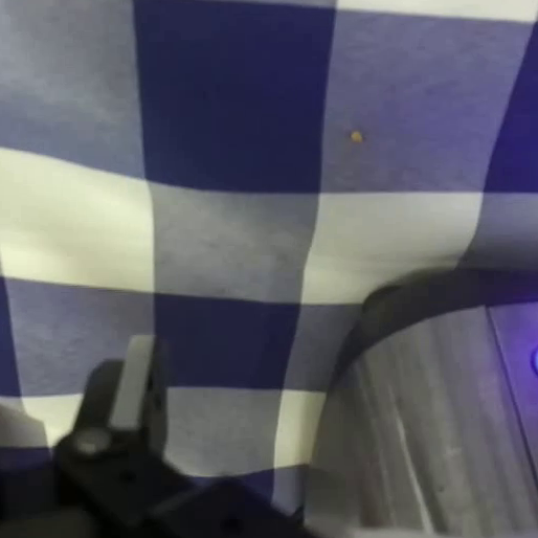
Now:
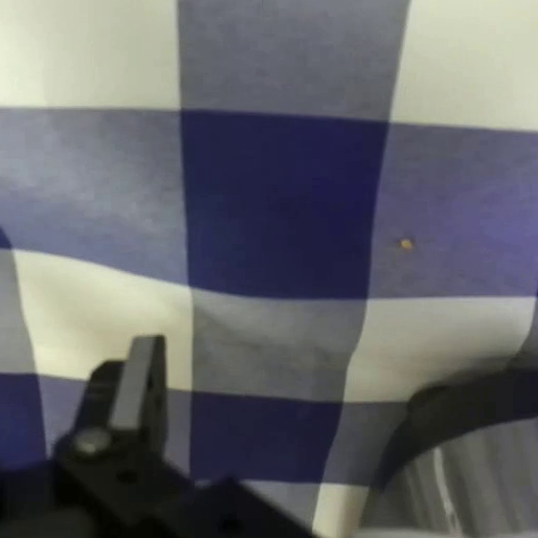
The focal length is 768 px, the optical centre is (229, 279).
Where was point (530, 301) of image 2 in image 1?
[477, 198]
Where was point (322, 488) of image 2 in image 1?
[284, 394]
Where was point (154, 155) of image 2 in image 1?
[107, 41]
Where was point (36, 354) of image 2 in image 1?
[1, 255]
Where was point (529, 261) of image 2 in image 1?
[475, 156]
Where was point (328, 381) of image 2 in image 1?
[285, 281]
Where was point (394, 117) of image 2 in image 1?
[340, 4]
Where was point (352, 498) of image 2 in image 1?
[310, 404]
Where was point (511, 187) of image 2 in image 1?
[456, 78]
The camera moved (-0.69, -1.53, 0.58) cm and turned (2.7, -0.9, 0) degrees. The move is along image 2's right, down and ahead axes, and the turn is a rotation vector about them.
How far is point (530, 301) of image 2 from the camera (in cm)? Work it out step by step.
Match in image 1: (477, 198)
Lens distortion: small
Corrected for the turn = (477, 198) rotated by (-2.7, 0.9, 0) degrees = (489, 234)
Shift in y = 234 - 301 = -67 px
Pixels from centre = 234 - 279 = -45 px
Depth = (focal length * move down - pixels from centre * move ahead) / shift = (768 * (-1.53) - (-45) * 0.58) / (-67) = (-1175.04 - (-26.1)) / (-67) = -1148.94 / (-67) = 17.1 cm
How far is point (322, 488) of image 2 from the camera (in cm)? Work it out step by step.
Match in image 1: (284, 394)
Lens distortion: small
Corrected for the turn = (284, 394) rotated by (-2.7, 0.9, 0) degrees = (297, 431)
Shift in y = 431 - 488 = -57 px
Pixels from centre = 431 - 279 = 152 px
Depth = (focal length * move down - pixels from centre * move ahead) / shift = (768 * (-1.53) - 152 * 0.58) / (-57) = (-1175.04 - 88.16) / (-57) = -1263.2 / (-57) = 22.2 cm
